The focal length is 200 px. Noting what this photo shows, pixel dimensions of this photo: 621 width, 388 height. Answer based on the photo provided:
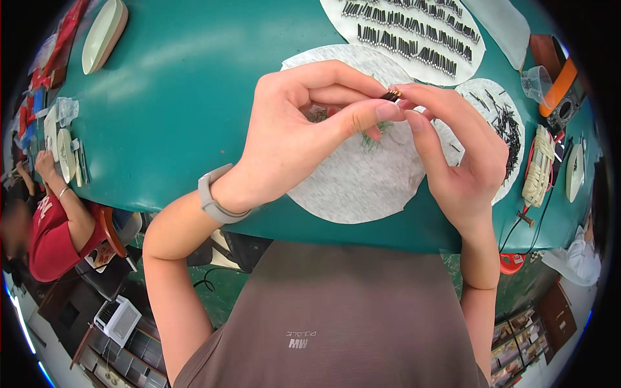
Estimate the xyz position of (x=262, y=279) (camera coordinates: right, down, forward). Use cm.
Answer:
(-5.7, 10.2, 26.6)

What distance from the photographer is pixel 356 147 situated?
0.194 m

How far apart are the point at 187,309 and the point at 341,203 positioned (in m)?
0.232

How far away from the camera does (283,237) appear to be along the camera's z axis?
1.088 feet

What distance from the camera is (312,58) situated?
0.154 metres

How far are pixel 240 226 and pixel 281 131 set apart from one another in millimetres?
255

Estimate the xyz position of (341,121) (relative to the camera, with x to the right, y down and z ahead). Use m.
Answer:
(0.025, -0.056, 0.118)

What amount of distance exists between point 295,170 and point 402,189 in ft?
0.464

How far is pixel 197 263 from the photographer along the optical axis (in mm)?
533

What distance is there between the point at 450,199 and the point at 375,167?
3.73 inches

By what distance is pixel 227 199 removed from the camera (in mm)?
157

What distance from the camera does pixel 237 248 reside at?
1.547 ft

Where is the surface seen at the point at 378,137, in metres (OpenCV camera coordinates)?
(0.062, -0.058, 0.148)

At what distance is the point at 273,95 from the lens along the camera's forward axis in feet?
0.345

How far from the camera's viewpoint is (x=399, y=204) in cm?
21.9

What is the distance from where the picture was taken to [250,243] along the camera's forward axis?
1.594ft
